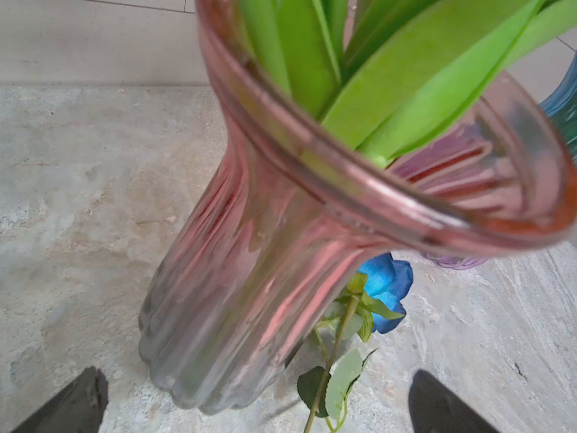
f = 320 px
With respect to the pink vase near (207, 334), is the blue rose on the right or the left as seen in the photo? Answer: Right.
If the robot picked up the pink vase and carried it to the blue rose, would that object end up farther from the camera or closer to it than where it started? Answer: Farther.
